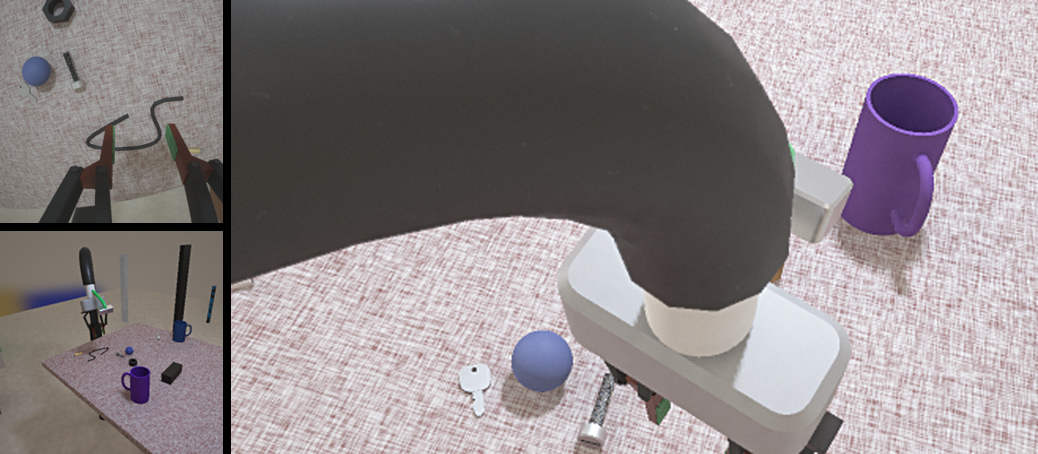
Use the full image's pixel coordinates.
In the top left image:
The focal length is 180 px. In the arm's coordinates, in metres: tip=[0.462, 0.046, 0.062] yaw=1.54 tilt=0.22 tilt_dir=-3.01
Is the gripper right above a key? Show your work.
Key: pixel (26, 91)
Where the gripper would land: (133, 94)
Gap right in the image ≈ -0.169 m
Gap up in the image ≈ 0.005 m
Image right, in the arm's axes = (cos(yaw), sin(yaw)) = (cos(1.54), sin(1.54)) = (0.031, 1.000)
Image up, in the arm's axes = (-sin(yaw), cos(yaw)) = (-1.000, 0.031)
Move = gap right * image right + gap up * image up = -0.169 * (0.031, 1.000) + 0.005 * (-1.000, 0.031) = (-0.010, -0.169) m
Target = tip + move = (0.462, 0.046) + (-0.010, -0.169) = (0.452, -0.123) m
Length of the move = sqrt((-0.010)^2 + (-0.169)^2) = 0.169 m
Lined up (within 0.02 m)? 0.169 >= 0.02, so no
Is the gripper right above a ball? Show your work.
Ball: pixel (36, 71)
Where the gripper would land: (133, 94)
Gap right in the image ≈ -0.127 m
Gap up in the image ≈ 0.040 m
Image right, in the arm's axes = (cos(yaw), sin(yaw)) = (cos(1.54), sin(1.54)) = (0.031, 1.000)
Image up, in the arm's axes = (-sin(yaw), cos(yaw)) = (-1.000, 0.031)
Move = gap right * image right + gap up * image up = -0.127 * (0.031, 1.000) + 0.040 * (-1.000, 0.031) = (-0.044, -0.126) m
Target = tip + move = (0.462, 0.046) + (-0.044, -0.126) = (0.418, -0.080) m
Length of the move = sqrt((-0.044)^2 + (-0.126)^2) = 0.133 m
Lined up (within 0.02 m)? 0.133 >= 0.02, so no
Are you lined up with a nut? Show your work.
Nut: pixel (52, 5)
Where the gripper would land: (133, 94)
Gap right in the image ≈ -0.116 m
Gap up in the image ≈ 0.133 m
Image right, in the arm's axes = (cos(yaw), sin(yaw)) = (cos(1.54), sin(1.54)) = (0.031, 1.000)
Image up, in the arm's axes = (-sin(yaw), cos(yaw)) = (-1.000, 0.031)
Move = gap right * image right + gap up * image up = -0.116 * (0.031, 1.000) + 0.133 * (-1.000, 0.031) = (-0.137, -0.112) m
Target = tip + move = (0.462, 0.046) + (-0.137, -0.112) = (0.325, -0.066) m
Length of the move = sqrt((-0.137)^2 + (-0.112)^2) = 0.177 m
Lined up (within 0.02 m)? 0.177 >= 0.02, so no
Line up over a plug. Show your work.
Plug: pixel (196, 150)
Where the gripper would land: (133, 94)
Gap right in the image ≈ 0.105 m
Gap up in the image ≈ -0.094 m
Image right, in the arm's axes = (cos(yaw), sin(yaw)) = (cos(1.54), sin(1.54)) = (0.031, 1.000)
Image up, in the arm's axes = (-sin(yaw), cos(yaw)) = (-1.000, 0.031)
Move = gap right * image right + gap up * image up = 0.105 * (0.031, 1.000) + (-0.094) * (-1.000, 0.031) = (0.097, 0.102) m
Target = tip + move = (0.462, 0.046) + (0.097, 0.102) = (0.559, 0.148) m
Length of the move = sqrt(0.097^2 + 0.102^2) = 0.141 m
Lined up to begin with (within 0.02 m)? 0.141 >= 0.02, so no
